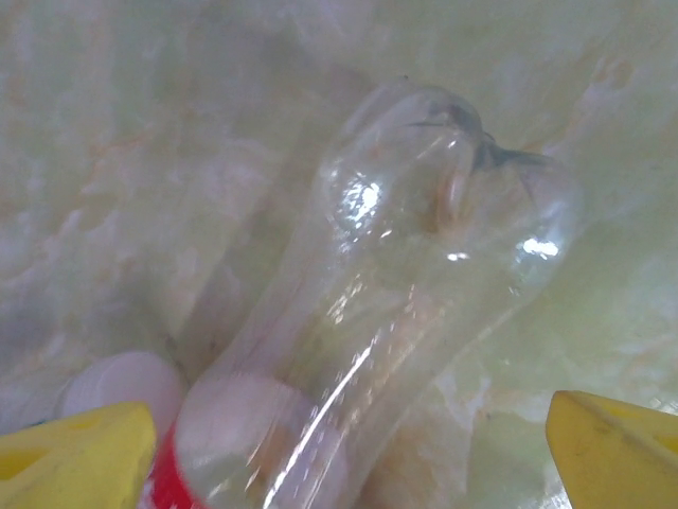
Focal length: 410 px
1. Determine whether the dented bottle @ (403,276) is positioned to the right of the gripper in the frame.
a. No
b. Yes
b
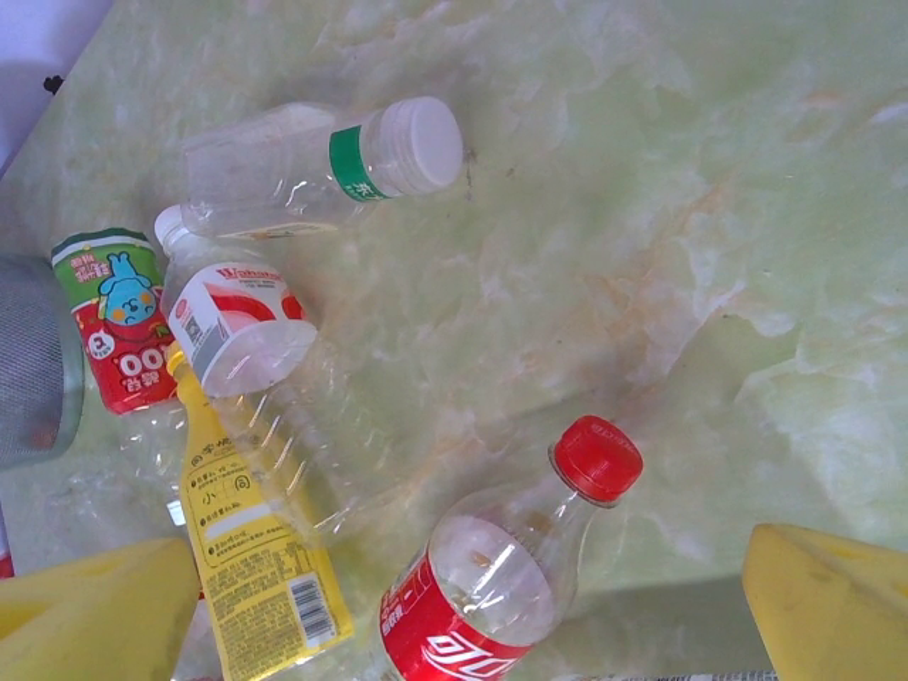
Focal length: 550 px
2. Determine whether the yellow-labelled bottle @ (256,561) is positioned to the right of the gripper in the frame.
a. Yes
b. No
b
